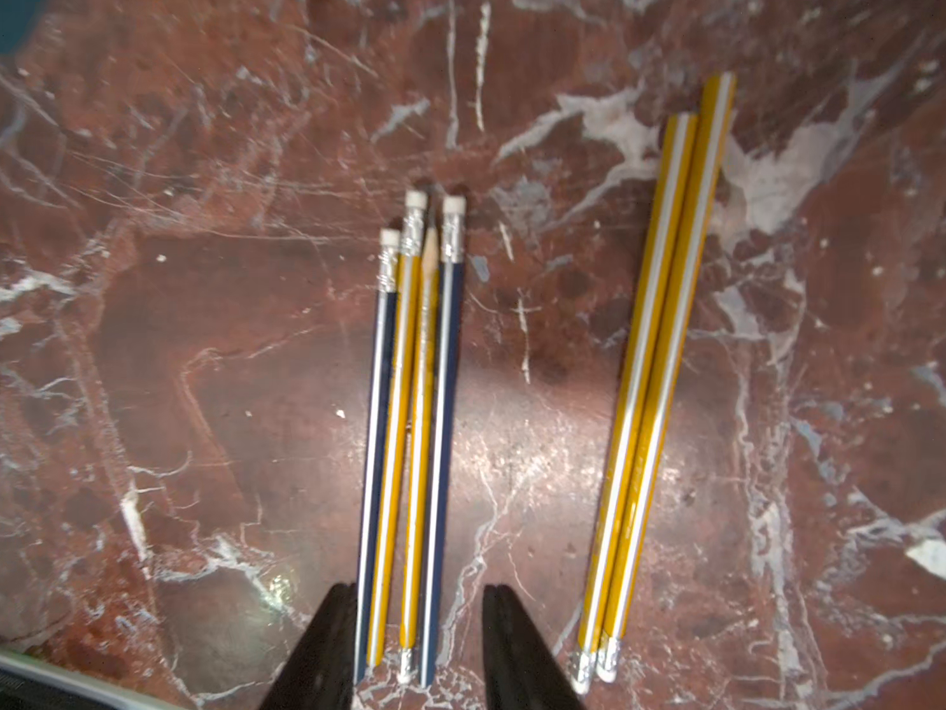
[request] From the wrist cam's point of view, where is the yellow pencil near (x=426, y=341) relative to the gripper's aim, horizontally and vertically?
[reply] 0.1 inches right, 1.0 inches up
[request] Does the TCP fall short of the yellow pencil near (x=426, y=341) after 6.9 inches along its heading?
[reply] no
